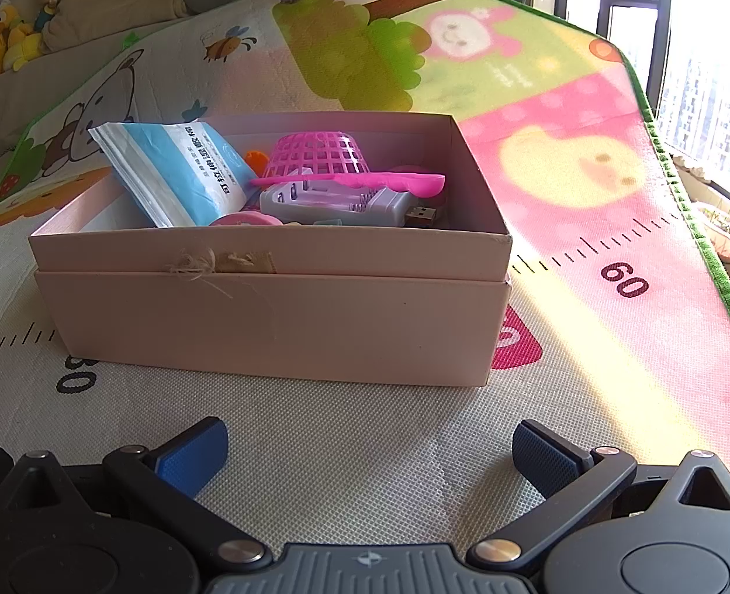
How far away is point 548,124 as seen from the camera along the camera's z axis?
14.15 inches

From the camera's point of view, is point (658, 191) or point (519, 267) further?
point (658, 191)

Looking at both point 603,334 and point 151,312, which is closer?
point 151,312

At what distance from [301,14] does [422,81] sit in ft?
0.679

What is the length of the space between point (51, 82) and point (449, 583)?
1475 millimetres

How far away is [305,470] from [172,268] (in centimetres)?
8.7

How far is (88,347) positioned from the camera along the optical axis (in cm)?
17.7

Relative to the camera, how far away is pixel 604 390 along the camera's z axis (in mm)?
168

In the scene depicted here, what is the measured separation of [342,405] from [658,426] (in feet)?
0.440

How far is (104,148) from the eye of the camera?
18.9 centimetres

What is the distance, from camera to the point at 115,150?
19.0 cm

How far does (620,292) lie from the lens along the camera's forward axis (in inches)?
8.71

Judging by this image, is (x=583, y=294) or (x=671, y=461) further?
(x=583, y=294)

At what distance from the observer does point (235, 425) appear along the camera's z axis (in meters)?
0.157

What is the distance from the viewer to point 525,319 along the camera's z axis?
0.211 meters

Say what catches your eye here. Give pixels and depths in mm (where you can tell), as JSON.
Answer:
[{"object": "mat", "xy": [568, 170], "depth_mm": 318}, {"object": "grey battery charger", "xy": [341, 202], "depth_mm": 217}, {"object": "blue-and-white packet", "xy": [177, 170], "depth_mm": 204}, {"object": "open beige cardboard box", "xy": [270, 328], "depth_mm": 159}, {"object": "upturned pink mesh basket", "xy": [320, 155]}]

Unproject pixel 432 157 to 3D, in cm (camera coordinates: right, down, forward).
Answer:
(4.8, -10.0, 30.1)

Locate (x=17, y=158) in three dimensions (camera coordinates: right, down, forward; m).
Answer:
(-0.692, -0.286, 0.632)
